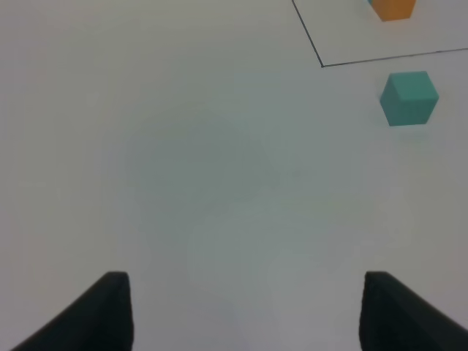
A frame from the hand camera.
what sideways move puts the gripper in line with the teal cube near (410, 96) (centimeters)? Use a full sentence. The off-center distance of the teal cube near (410, 96) from the gripper centerline is 18 centimeters to the right.
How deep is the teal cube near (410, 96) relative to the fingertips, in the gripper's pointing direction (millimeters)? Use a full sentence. Along the tool axis, the teal cube near (410, 96) sits beyond the tool tip by 353 millimeters.
